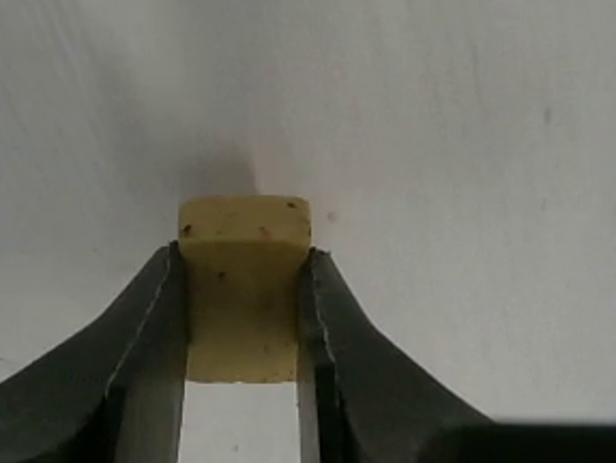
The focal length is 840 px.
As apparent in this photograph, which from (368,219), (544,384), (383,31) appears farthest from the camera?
(544,384)

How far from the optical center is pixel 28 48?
0.143m

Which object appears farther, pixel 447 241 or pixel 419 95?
pixel 447 241

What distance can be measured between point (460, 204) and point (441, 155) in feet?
0.044

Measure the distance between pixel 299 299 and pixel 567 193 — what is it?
7.1 cm

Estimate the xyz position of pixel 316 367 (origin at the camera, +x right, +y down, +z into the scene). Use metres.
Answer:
(0.001, 0.015, 0.096)

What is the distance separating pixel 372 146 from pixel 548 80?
0.035 meters

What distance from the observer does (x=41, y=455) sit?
59 mm

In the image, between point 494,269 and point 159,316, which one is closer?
point 159,316

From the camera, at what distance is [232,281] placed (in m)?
0.132

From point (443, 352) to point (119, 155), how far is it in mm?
89

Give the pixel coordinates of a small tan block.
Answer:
[243,221]

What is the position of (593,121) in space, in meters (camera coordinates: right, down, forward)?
(0.055, -0.021, 0.162)

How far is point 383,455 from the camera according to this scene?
63 millimetres

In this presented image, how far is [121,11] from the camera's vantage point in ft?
0.459

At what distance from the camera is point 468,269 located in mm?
183

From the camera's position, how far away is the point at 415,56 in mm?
151

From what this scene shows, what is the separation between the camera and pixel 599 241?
0.181m
